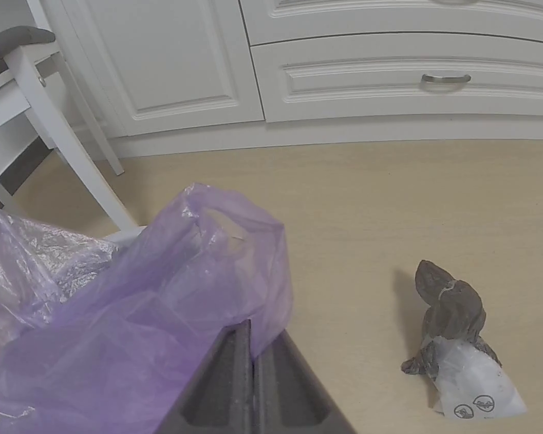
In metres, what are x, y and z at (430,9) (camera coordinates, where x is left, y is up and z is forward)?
(-0.298, 0.361, 0.356)

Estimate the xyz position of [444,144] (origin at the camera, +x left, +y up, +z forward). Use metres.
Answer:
(-0.421, 0.163, 0.572)

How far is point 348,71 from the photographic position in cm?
48.1

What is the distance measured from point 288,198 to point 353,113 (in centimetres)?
24.1

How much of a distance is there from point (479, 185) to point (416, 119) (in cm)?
20.2

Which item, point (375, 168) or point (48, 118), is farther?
point (375, 168)

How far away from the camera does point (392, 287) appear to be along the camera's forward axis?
1.289 ft

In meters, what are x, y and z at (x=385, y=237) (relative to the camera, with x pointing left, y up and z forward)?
(-0.198, -0.037, 0.450)

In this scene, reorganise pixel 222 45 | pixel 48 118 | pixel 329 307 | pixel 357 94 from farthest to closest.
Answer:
pixel 357 94 → pixel 222 45 → pixel 329 307 → pixel 48 118

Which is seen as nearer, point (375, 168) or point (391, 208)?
point (391, 208)

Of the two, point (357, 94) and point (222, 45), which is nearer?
point (222, 45)

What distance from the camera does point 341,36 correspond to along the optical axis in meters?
0.426

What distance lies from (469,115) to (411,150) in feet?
0.544

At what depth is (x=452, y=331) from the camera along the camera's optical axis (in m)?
0.245

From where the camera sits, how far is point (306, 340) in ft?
1.198

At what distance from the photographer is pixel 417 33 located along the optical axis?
1.301ft

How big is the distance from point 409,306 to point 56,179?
1.075 metres

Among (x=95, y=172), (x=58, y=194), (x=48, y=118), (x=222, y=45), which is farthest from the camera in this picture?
(x=58, y=194)

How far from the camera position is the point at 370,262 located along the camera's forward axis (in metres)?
0.426

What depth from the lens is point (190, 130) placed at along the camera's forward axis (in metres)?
0.650

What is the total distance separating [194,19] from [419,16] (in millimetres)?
429

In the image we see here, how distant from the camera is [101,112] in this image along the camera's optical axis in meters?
0.611

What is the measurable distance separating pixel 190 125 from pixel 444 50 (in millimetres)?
597
